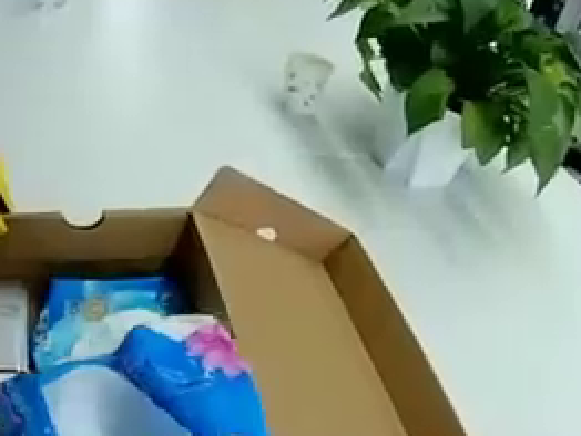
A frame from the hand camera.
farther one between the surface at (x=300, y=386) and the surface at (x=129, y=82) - the surface at (x=129, y=82)
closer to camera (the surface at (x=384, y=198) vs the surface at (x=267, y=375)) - the surface at (x=267, y=375)
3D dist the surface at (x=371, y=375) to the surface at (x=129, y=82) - 20.9 in
